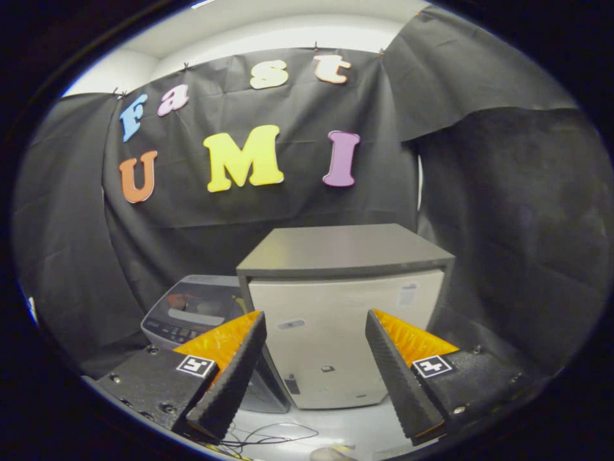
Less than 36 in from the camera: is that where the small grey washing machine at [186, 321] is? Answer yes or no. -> Yes
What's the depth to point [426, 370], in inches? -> 2.2 in
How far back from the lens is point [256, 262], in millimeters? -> 334 mm
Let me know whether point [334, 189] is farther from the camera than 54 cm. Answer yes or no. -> Yes
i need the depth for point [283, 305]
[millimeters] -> 323 mm
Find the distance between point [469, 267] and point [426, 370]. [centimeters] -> 70.1 cm
